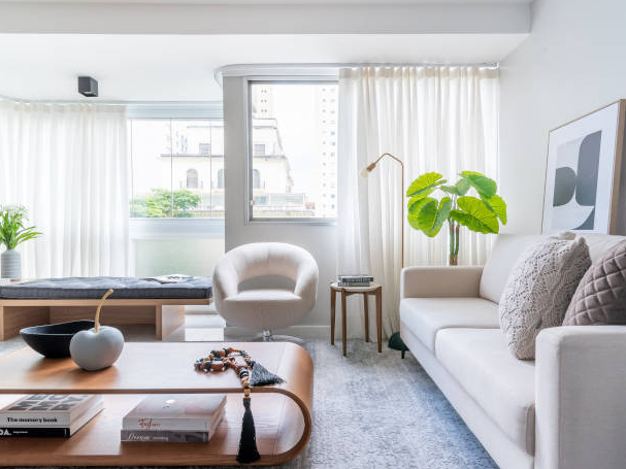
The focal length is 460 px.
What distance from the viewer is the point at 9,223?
14.4ft

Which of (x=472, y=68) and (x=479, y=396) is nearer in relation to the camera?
(x=479, y=396)

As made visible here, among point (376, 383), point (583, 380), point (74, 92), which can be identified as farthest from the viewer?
point (74, 92)

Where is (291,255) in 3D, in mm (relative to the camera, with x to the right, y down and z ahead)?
(-179, 173, 3838)

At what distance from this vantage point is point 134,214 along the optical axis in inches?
211

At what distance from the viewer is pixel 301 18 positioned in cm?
341

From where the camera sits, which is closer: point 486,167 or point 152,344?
point 152,344

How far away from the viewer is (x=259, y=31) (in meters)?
3.42

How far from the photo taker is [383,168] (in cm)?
395

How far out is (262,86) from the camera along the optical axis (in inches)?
167

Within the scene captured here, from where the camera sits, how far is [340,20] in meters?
3.41

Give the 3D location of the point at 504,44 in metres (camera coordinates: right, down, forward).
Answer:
(1.51, -1.50, 3.54)

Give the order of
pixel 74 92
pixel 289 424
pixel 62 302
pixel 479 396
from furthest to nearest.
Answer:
pixel 74 92
pixel 62 302
pixel 289 424
pixel 479 396

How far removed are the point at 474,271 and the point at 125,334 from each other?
295 cm

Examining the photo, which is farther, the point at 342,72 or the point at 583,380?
the point at 342,72

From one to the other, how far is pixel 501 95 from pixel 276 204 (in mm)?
2211

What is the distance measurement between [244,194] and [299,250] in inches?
30.3

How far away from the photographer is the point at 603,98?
94.7 inches

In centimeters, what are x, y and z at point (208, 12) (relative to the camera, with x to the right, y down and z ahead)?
(-77, -164, 343)

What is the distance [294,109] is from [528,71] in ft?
6.59

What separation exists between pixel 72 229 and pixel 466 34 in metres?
4.38

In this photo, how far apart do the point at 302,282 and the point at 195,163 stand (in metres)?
2.57

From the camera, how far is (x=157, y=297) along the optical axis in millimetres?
3809
